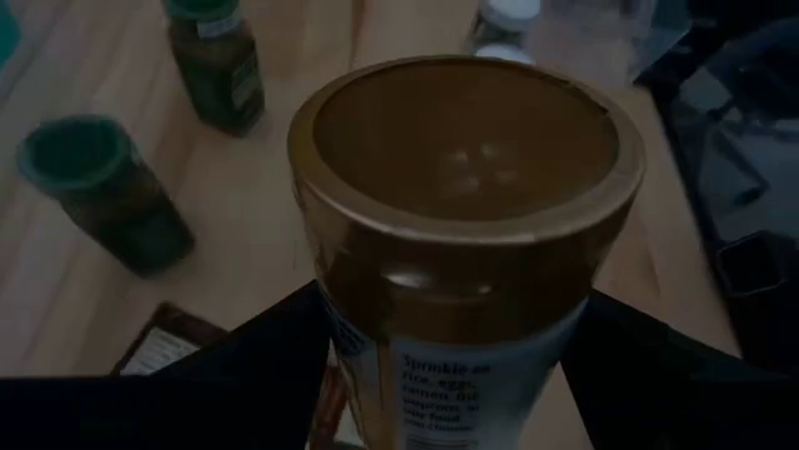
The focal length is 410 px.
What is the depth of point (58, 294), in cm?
25.5
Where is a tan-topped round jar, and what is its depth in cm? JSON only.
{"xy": [467, 160], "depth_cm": 9.6}
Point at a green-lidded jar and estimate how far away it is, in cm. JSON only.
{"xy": [79, 161], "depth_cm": 18.8}
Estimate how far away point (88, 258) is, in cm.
26.8
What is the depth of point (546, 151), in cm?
8.5
